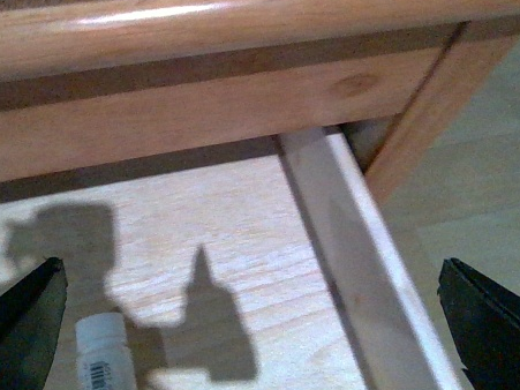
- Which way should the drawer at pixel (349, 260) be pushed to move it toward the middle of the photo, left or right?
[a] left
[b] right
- a
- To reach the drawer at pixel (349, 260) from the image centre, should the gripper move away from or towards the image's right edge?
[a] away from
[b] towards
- b
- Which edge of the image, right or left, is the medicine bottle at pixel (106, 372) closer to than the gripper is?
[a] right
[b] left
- b
